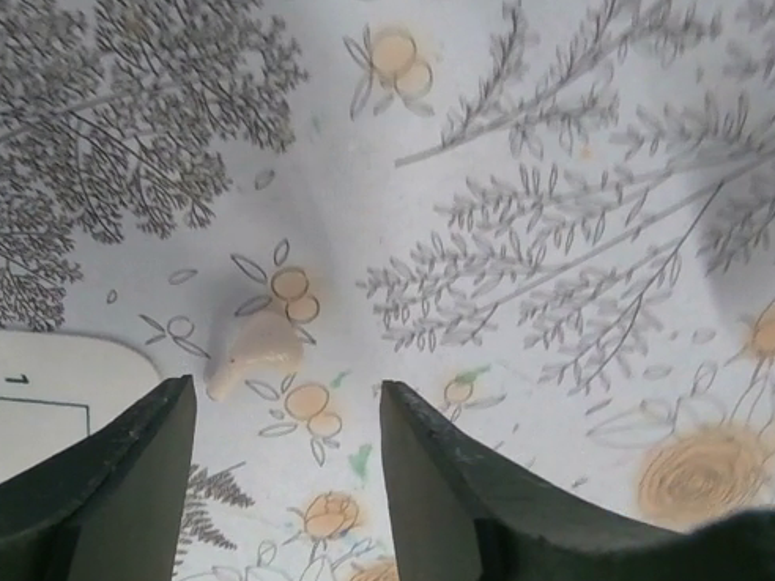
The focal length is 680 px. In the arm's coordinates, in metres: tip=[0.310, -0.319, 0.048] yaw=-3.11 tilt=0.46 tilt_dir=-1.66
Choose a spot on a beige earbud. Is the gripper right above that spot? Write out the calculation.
Beige earbud: at (265, 348)
Spot straight below the gripper: (278, 325)
Gap right in the picture ≈ -0.004 m
Gap up in the picture ≈ -0.008 m
Picture right, in the arm's axes = (cos(yaw), sin(yaw)) = (cos(-3.11), sin(-3.11)) = (-1.000, -0.032)
Picture up, in the arm's axes = (-sin(yaw), cos(yaw)) = (0.032, -1.000)
Move = gap right × picture right + gap up × picture up = -0.004 × (-1.000, -0.032) + (-0.008) × (0.032, -1.000) = (0.004, 0.008) m
Target = tip + move = (0.310, -0.319) + (0.004, 0.008) = (0.314, -0.311) m
Length of the move = √(0.004² + 0.008²) = 0.009 m
Lined up (within 0.02 m)? 0.009 < 0.02, so yes
